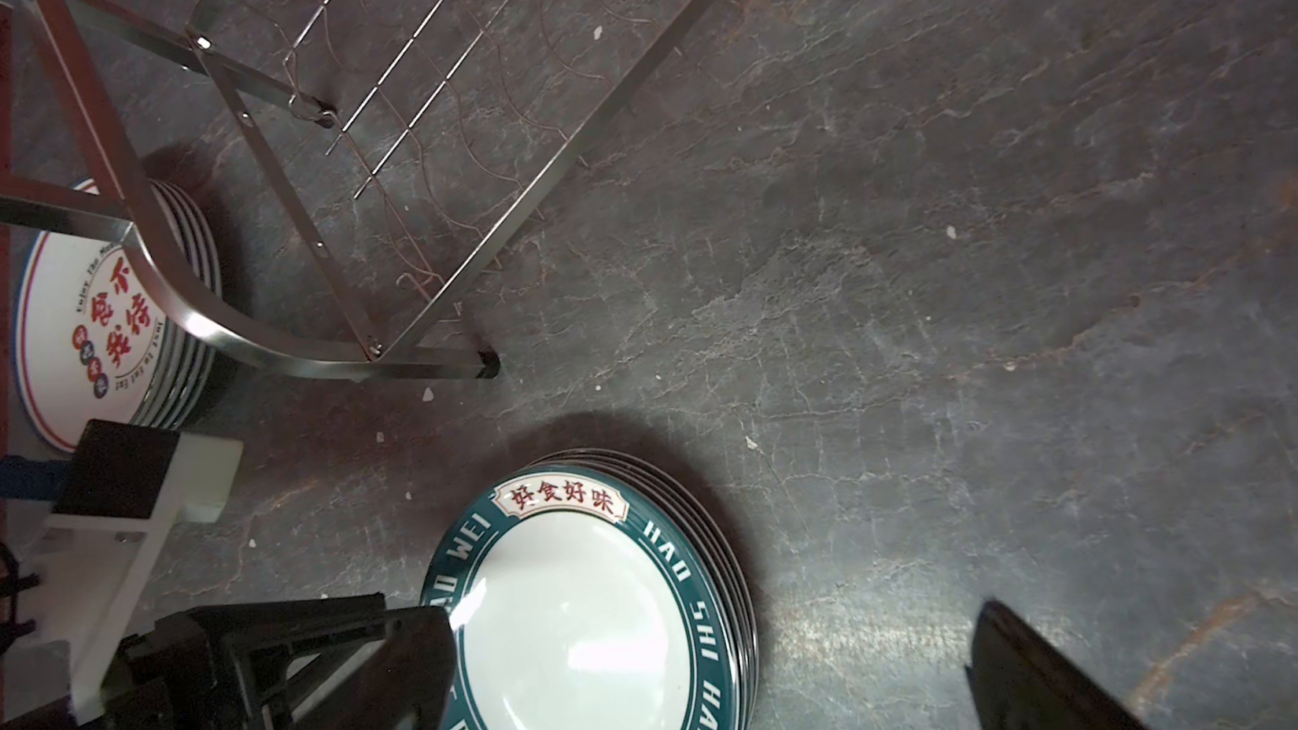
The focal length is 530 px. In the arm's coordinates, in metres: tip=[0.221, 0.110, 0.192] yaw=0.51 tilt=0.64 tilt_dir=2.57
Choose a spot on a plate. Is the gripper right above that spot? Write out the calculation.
Plate: at (591, 720)
Spot straight below the gripper: (828, 484)
Error right in the picture: about -0.125 m
Error up in the picture: about -0.120 m
Picture right, in the arm's axes = (cos(yaw), sin(yaw)) = (cos(0.51), sin(0.51)) = (0.873, 0.488)
Picture up, in the arm's axes = (-sin(yaw), cos(yaw)) = (-0.488, 0.873)
Move = error right * picture right + error up * picture up = -0.125 * (0.873, 0.488) + (-0.120) * (-0.488, 0.873) = (-0.051, -0.166) m
Target = tip + move = (0.221, 0.110) + (-0.051, -0.166) = (0.170, -0.056) m
Length of the move = sqrt((-0.051)^2 + (-0.166)^2) = 0.174 m
Lined up (within 0.02 m)? 0.174 >= 0.02, so no
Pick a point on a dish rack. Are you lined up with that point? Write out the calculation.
Dish rack: at (481, 9)
Spot straight below the gripper: (828, 484)
Error right in the picture: about -0.222 m
Error up in the picture: about 0.281 m
Picture right, in the arm's axes = (cos(yaw), sin(yaw)) = (cos(0.51), sin(0.51)) = (0.873, 0.488)
Picture up, in the arm's axes = (-sin(yaw), cos(yaw)) = (-0.488, 0.873)
Move = error right * picture right + error up * picture up = -0.222 * (0.873, 0.488) + 0.281 * (-0.488, 0.873) = (-0.331, 0.137) m
Target = tip + move = (0.221, 0.110) + (-0.331, 0.137) = (-0.110, 0.247) m
Length of the move = sqrt((-0.331)^2 + 0.137^2) = 0.358 m
Lined up (within 0.02 m)? 0.358 >= 0.02, so no
